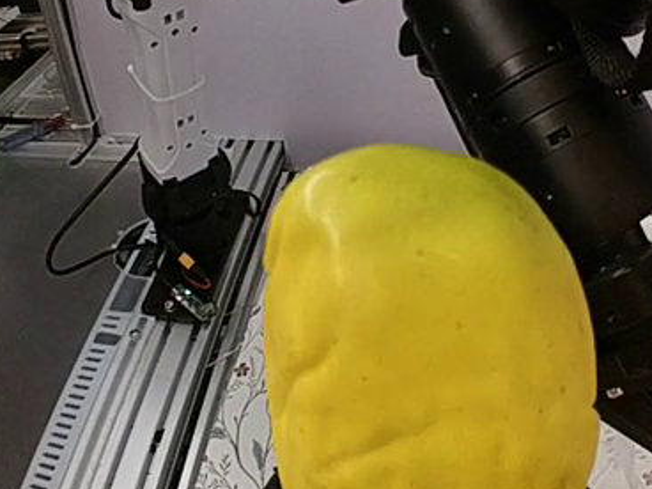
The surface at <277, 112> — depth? 80.1cm.
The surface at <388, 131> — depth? 78.5cm.
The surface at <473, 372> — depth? 6.4cm.
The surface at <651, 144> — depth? 15.2cm.
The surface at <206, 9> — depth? 71.2cm.
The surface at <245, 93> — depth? 79.0cm.
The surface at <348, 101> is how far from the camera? 76.6cm.
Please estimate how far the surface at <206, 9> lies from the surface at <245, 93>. 12.7cm.
